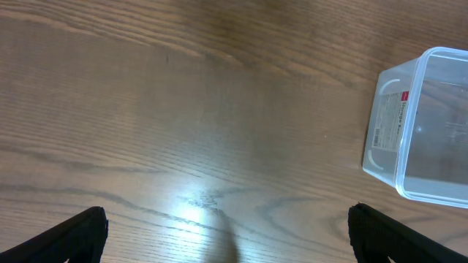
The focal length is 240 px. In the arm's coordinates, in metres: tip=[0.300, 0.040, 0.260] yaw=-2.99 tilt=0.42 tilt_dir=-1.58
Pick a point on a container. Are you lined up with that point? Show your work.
Container: pixel (417, 142)
Going straight down, the gripper lands at: (222, 147)
Error right in the picture ≈ 0.317 m
Error up in the picture ≈ 0.010 m
Picture right, in the arm's axes = (cos(yaw), sin(yaw)) = (cos(-2.99), sin(-2.99)) = (-0.989, -0.151)
Picture up, in the arm's axes = (-sin(yaw), cos(yaw)) = (0.151, -0.989)
Move = error right × picture right + error up × picture up = 0.317 × (-0.989, -0.151) + 0.010 × (0.151, -0.989) = (-0.312, -0.058) m
Target = tip + move = (0.300, 0.040) + (-0.312, -0.058) = (-0.012, -0.018) m
Length of the move = √((-0.312)² + (-0.058)²) = 0.317 m
Lined up (within 0.02 m)? 0.317 ≥ 0.02, so no
